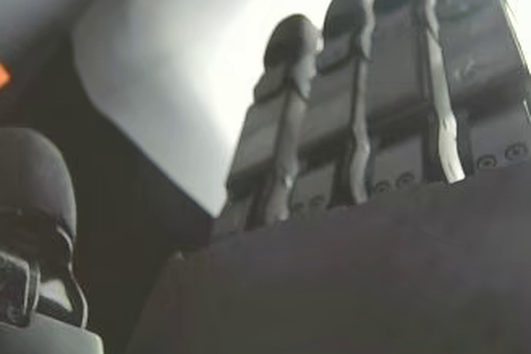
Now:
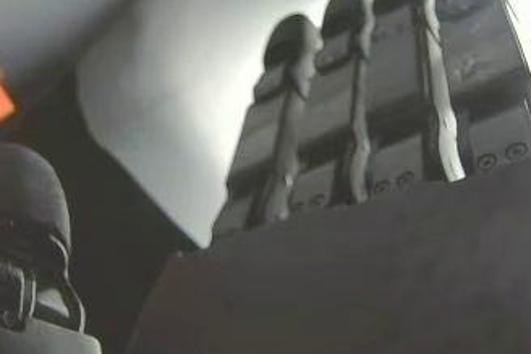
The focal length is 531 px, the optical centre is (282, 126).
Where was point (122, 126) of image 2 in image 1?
[119, 91]
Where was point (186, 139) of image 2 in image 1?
[183, 103]
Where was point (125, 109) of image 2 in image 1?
[121, 73]
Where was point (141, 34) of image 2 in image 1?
out of view
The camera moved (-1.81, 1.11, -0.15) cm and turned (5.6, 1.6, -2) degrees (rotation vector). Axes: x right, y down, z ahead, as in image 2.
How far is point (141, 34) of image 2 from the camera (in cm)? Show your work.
Same point in image 1: out of view, so can't triangulate
Estimated depth: about 51.1 cm
